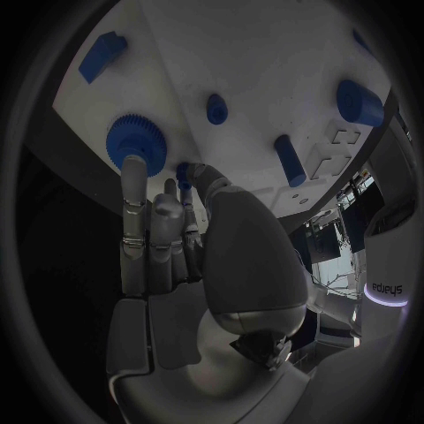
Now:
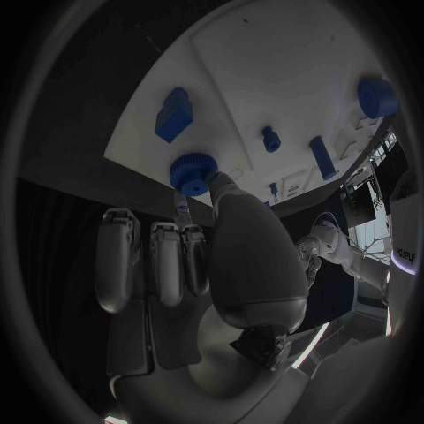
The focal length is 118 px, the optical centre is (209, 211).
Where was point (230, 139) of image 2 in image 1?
[173, 112]
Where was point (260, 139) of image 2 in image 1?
[205, 111]
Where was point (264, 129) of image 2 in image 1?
[210, 97]
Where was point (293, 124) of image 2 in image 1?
[252, 102]
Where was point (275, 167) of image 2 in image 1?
[230, 167]
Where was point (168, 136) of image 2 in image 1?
[88, 74]
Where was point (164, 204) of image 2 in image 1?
[108, 192]
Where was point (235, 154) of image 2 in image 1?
[181, 137]
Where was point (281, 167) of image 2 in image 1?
[238, 169]
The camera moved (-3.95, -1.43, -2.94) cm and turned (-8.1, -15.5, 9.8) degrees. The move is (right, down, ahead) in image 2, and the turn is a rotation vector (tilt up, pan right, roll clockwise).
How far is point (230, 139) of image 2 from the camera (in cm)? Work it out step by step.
Same point in image 1: (173, 112)
Lens distortion: too large to triangulate
Depth by eye ≈ 10.7 cm
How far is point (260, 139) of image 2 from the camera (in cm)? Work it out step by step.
Same point in image 1: (205, 111)
Lens distortion: too large to triangulate
Depth by eye ≈ 9.2 cm
